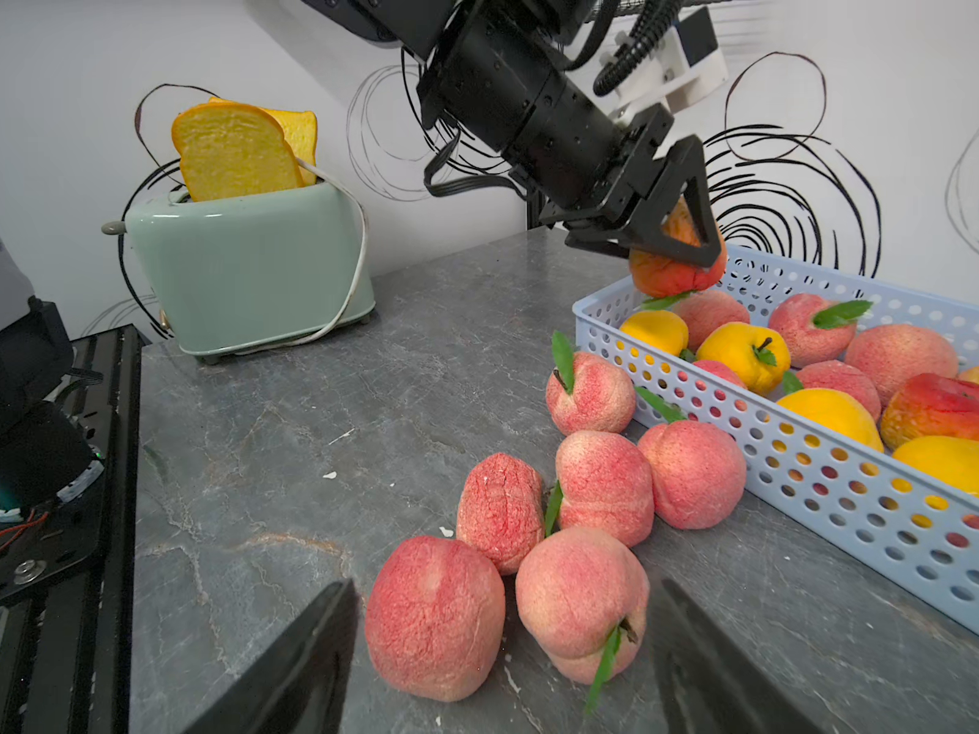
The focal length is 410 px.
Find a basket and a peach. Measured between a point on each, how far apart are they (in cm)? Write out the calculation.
Basket: pixel (915, 539), depth ~ 24.1 cm
Peach: pixel (434, 620), depth ~ 19.2 cm
Offset in the image plane ~ 27.6 cm
Depth offset = 24.1 - 19.2 = 4.9 cm
Total distance = sqrt(offset in the image plane**2 + depth offset**2) = sqrt(27.6**2 + 4.9**2) = 28.0 cm
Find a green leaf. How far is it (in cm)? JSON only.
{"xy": [846, 312], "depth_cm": 37.2}
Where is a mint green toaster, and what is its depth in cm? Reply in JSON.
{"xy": [246, 263], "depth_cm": 44.9}
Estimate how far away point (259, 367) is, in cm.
48.2
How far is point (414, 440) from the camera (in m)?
0.37
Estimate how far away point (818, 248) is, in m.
0.53
